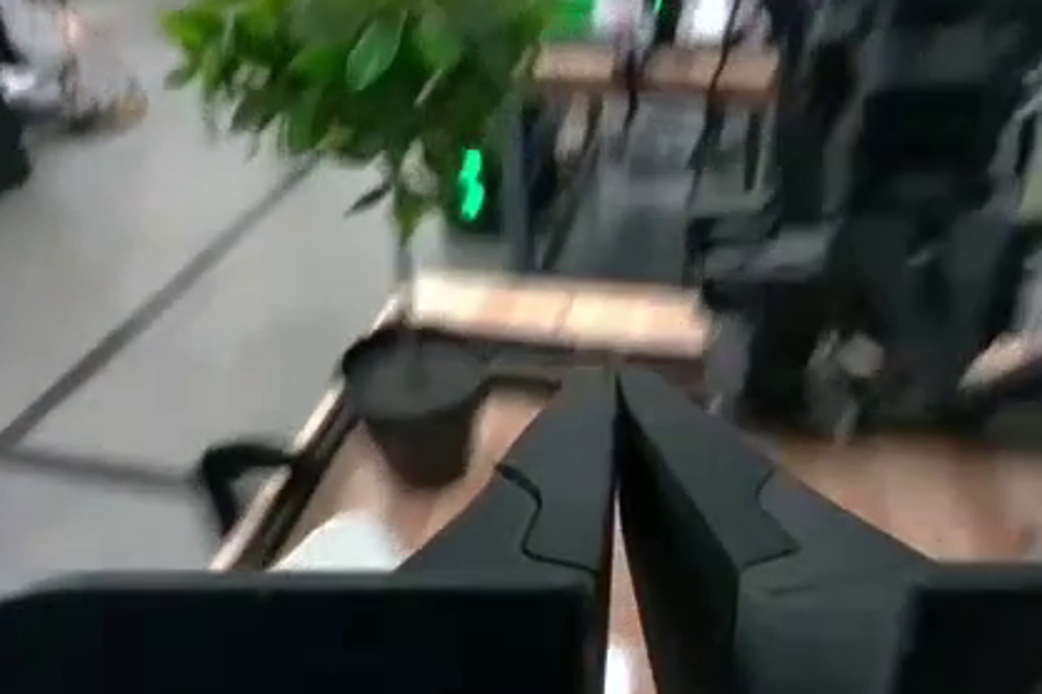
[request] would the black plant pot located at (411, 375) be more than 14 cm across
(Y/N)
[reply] N
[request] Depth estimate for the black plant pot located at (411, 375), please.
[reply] I'd estimate 633 mm.
